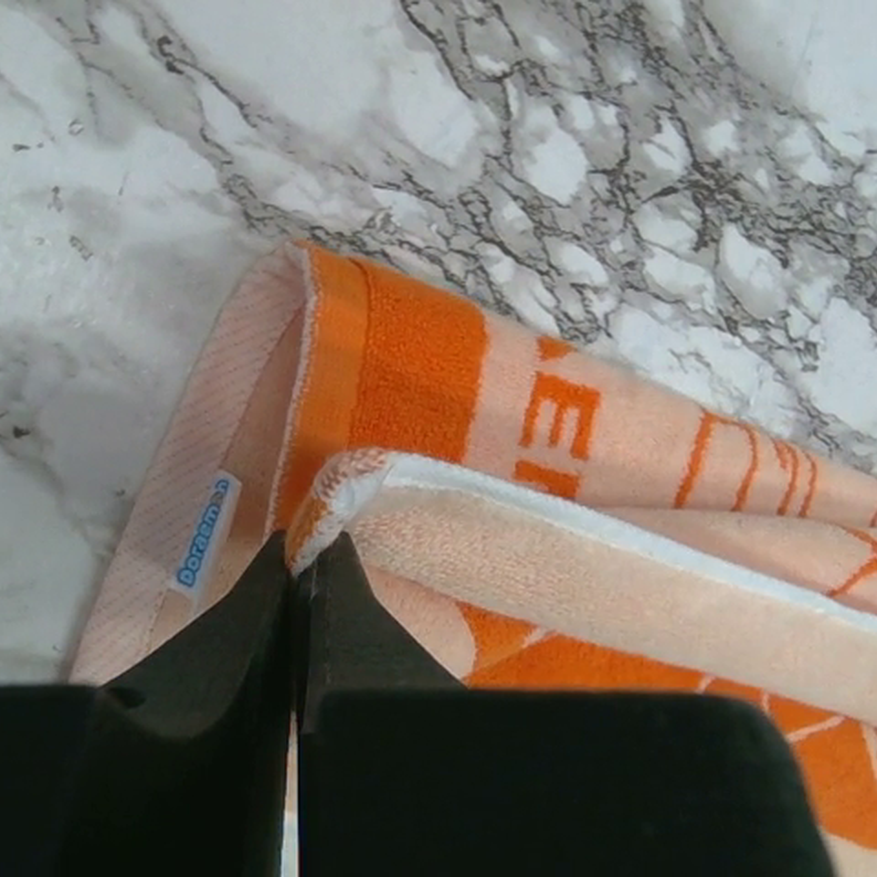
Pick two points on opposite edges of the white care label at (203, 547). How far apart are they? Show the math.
Real span ≈ 3.2 cm
Edge pixels: (185, 593), (232, 478)
Span in the image = √((232 - 185)² + (593 - 478)²) = 124 px
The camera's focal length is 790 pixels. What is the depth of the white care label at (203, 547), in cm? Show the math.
Depth = focal length · real span / span in the image = 790 · 3.2 / 124 = 20.4 cm
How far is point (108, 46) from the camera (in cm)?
19.2
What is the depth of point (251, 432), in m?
0.198
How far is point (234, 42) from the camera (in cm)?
20.3
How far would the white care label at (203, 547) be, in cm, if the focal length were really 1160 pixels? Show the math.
Depth = focal length · real span / span in the image = 1160 · 3.2 / 124 = 29.9 cm
